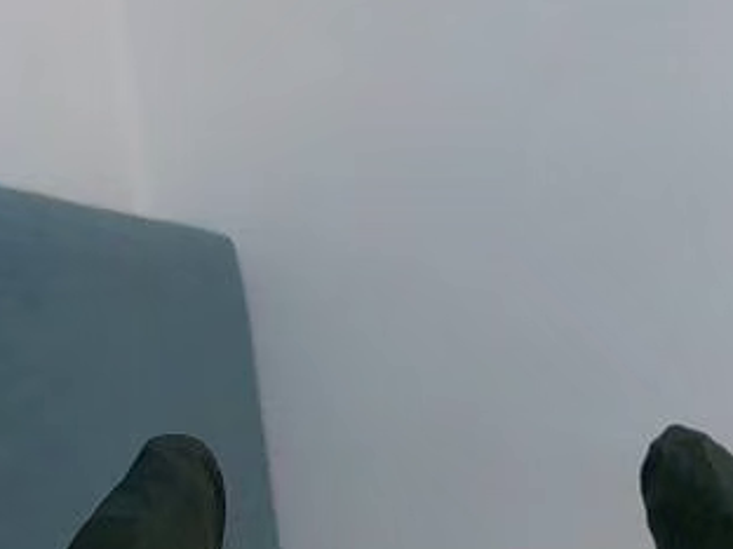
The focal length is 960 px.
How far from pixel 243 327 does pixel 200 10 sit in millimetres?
286

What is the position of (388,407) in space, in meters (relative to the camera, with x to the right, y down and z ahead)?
(0.019, 0.116, 0.832)

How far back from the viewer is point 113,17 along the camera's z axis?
0.824 m

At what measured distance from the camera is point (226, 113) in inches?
32.61

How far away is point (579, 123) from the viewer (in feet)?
2.690

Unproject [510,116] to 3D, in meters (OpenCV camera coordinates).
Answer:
(0.121, -0.132, 0.823)

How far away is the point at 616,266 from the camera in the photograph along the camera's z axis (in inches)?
32.45

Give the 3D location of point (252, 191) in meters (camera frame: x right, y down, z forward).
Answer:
(-0.098, -0.070, 0.830)

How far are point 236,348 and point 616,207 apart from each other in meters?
0.355

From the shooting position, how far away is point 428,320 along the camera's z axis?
0.832 meters

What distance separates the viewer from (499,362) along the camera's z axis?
2.718ft

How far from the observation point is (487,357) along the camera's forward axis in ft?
2.719

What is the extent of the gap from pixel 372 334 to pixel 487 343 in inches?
3.93

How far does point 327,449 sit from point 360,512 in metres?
0.063

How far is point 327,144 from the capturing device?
0.827 m

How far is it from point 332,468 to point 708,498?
76.3 centimetres

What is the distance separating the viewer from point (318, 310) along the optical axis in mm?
836

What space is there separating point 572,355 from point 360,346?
0.598 ft
